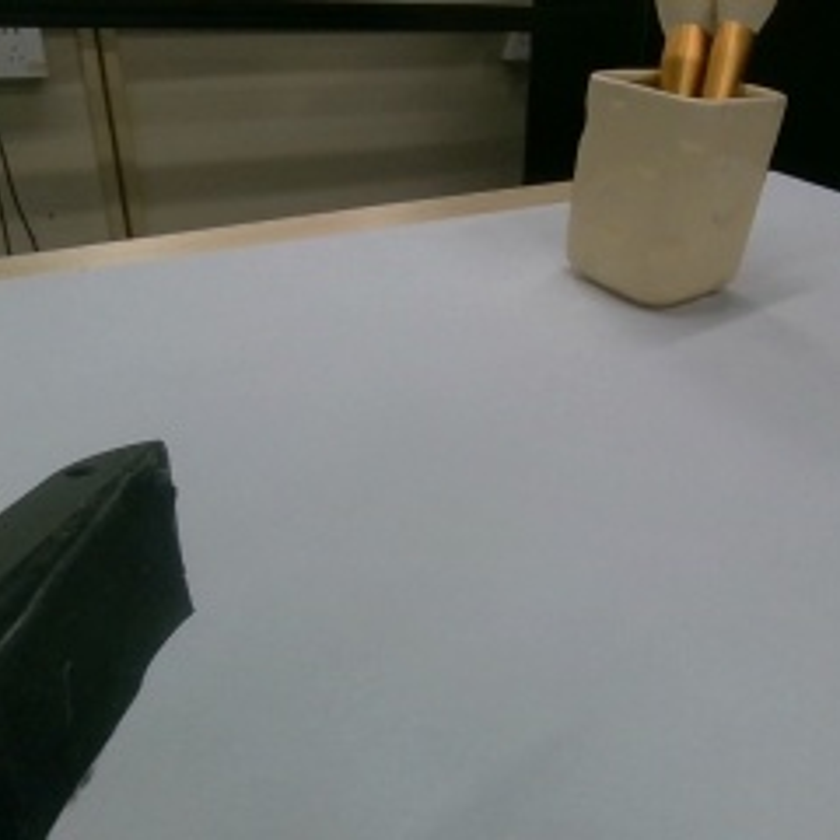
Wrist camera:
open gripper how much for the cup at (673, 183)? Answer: approximately 9.6 centimetres
